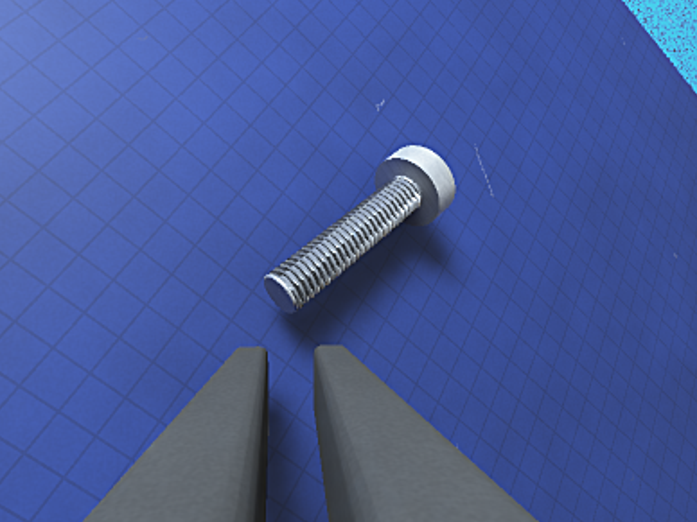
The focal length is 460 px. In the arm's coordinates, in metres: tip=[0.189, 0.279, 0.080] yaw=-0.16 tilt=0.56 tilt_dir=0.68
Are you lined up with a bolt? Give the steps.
Bolt: at (365, 225)
Where the gripper would land: (271, 376)
Error right in the picture ≈ 0.020 m
Error up in the picture ≈ 0.038 m
Picture right, in the arm's axes = (cos(yaw), sin(yaw)) = (cos(-0.16), sin(-0.16)) = (0.987, -0.159)
Picture up, in the arm's axes = (-sin(yaw), cos(yaw)) = (0.159, 0.987)
Move = error right × picture right + error up × picture up = 0.020 × (0.987, -0.159) + 0.038 × (0.159, 0.987) = (0.026, 0.034) m
Target = tip + move = (0.189, 0.279) + (0.026, 0.034) = (0.215, 0.313) m
Length of the move = √(0.026² + 0.034²) = 0.043 m
Lined up (within 0.02 m)? 0.043 ≥ 0.02, so no
